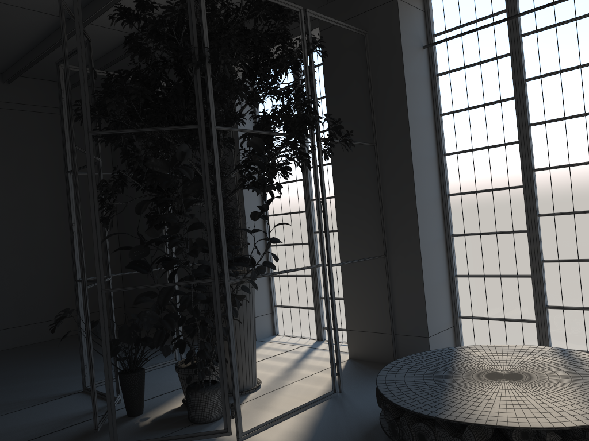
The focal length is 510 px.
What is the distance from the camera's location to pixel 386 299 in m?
5.20

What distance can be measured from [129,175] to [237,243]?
1145mm

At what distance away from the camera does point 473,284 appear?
5162mm

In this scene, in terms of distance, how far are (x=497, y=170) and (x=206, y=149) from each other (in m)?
2.91

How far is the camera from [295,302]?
22.5 ft

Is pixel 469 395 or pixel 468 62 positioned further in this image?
pixel 468 62

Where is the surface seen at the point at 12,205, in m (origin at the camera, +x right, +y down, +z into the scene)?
(-4.45, -0.23, 8.07)

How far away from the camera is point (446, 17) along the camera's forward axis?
5211 millimetres

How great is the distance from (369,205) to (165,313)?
4579mm

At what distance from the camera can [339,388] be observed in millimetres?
4480

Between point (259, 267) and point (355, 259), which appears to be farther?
point (355, 259)

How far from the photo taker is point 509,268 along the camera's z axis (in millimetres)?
4905

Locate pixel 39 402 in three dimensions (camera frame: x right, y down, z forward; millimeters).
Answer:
(-2483, 1777, 4964)

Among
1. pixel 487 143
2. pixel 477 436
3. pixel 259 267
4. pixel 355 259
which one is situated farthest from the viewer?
pixel 355 259

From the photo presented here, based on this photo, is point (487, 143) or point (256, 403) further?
point (487, 143)

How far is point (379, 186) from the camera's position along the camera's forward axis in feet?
16.9

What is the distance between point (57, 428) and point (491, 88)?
16.2 ft

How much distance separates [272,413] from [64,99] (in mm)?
3790

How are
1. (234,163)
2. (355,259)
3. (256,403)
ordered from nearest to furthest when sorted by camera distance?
1. (256,403)
2. (355,259)
3. (234,163)

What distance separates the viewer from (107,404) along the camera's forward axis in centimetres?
350

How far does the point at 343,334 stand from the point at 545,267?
8.43 feet

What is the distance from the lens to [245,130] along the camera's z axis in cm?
389

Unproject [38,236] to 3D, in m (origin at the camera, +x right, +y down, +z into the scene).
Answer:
(-4.17, 0.27, 8.30)
